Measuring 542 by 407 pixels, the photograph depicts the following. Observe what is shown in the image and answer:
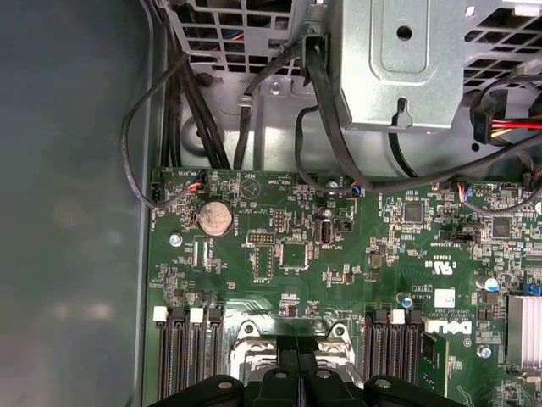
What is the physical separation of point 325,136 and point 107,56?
134mm

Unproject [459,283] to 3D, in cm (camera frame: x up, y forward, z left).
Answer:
(-4.8, 21.0, -11.9)

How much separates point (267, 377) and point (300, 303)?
104 millimetres

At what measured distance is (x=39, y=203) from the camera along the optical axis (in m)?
0.103

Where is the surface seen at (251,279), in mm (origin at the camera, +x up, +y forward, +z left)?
(-44, 205, 12)

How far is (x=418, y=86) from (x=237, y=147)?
12.0 centimetres

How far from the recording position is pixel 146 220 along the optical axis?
201mm

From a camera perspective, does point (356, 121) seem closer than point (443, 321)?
Yes

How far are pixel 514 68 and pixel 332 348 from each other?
0.192 m

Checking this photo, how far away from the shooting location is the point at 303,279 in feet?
0.677

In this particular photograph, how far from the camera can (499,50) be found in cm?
17.2

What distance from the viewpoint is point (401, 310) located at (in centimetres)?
19.0

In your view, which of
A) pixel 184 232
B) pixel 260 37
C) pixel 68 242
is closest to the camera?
pixel 68 242

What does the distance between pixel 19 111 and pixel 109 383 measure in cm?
13.2

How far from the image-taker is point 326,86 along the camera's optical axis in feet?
0.440

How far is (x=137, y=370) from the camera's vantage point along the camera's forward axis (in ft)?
0.641

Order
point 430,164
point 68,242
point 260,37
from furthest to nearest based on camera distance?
1. point 430,164
2. point 260,37
3. point 68,242

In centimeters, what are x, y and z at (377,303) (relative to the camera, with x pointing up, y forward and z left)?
(-5.9, 20.8, -6.6)

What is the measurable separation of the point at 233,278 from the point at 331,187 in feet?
0.268

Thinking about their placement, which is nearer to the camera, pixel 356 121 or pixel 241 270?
pixel 356 121

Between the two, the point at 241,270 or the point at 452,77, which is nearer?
the point at 452,77

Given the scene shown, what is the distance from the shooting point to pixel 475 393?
209mm

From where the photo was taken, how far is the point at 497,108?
172 mm
